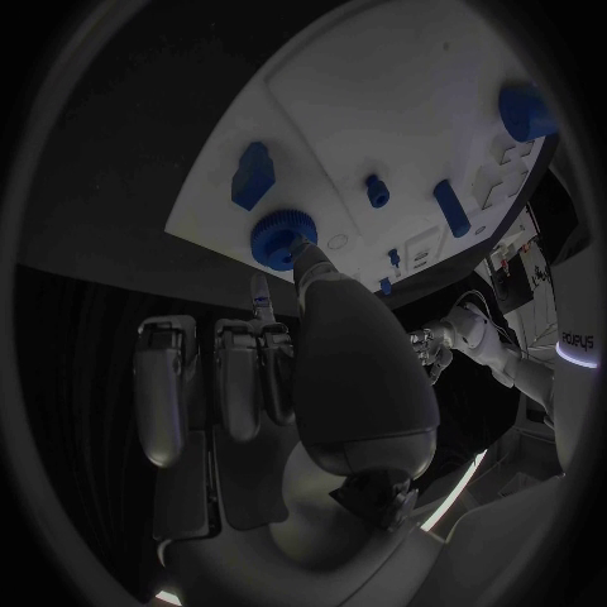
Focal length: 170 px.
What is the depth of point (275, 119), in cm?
6.8
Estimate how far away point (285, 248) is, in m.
0.132
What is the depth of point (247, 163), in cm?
7.3
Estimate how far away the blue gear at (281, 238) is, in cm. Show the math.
Actual size ~ 5.4 cm
Opposite edges: (259, 262), (305, 214)
Size in pixels = sqrt((305 - 259)**2 + (262 - 214)**2) = 66 px
Depth = focal length * actual size / size in pixels = 170 * 5.4 / 66 = 13.9 cm
